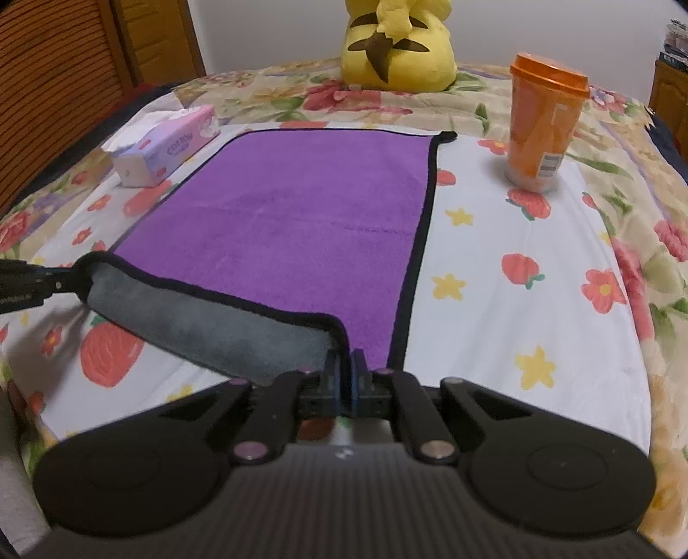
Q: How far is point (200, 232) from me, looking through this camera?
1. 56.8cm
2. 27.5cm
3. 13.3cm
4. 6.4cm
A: 2
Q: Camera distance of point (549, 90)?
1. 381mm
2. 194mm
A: 2
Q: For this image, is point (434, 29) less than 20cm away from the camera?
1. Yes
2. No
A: 2
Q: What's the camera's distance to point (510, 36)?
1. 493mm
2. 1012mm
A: 2
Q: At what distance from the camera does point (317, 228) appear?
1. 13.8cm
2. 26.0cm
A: 2
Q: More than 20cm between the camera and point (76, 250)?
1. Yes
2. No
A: 1
